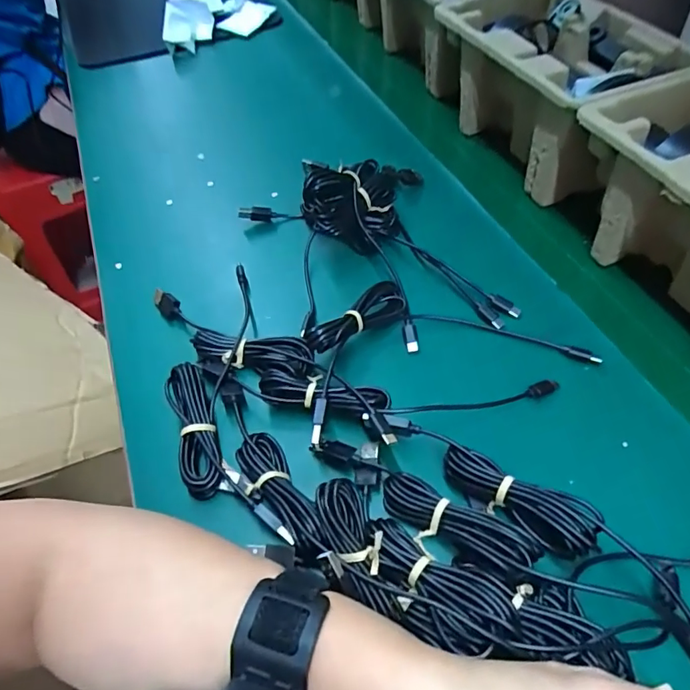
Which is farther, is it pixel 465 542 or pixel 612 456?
pixel 612 456

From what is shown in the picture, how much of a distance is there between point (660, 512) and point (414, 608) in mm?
176

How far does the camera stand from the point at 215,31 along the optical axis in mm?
756

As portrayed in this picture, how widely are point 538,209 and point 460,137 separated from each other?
0.141 metres

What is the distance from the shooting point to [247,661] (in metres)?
0.209

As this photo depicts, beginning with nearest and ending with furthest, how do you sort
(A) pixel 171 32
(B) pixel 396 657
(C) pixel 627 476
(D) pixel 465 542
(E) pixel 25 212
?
(B) pixel 396 657
(D) pixel 465 542
(C) pixel 627 476
(A) pixel 171 32
(E) pixel 25 212

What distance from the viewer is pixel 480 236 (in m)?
0.443

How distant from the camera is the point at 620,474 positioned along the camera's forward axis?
1.066 ft

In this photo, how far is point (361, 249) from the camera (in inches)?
16.99

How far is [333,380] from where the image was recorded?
0.334m

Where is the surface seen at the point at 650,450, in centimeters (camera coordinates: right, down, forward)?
(19.7, 6.8, 32.1)

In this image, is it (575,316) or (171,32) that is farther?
(171,32)

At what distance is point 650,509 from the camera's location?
31.5 cm

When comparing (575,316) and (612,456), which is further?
(575,316)

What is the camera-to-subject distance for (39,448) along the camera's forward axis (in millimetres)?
368

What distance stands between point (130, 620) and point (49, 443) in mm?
210

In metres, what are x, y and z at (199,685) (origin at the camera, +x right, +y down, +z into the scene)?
(-0.062, 0.146, 0.213)

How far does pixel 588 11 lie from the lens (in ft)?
1.562

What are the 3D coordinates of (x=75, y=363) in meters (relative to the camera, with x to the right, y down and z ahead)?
(-0.243, 0.017, 0.450)

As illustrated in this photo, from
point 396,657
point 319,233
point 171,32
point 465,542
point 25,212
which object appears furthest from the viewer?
point 25,212

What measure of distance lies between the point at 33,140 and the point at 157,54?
428 mm

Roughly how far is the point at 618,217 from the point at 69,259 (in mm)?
1158

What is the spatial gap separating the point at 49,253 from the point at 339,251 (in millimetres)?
1013
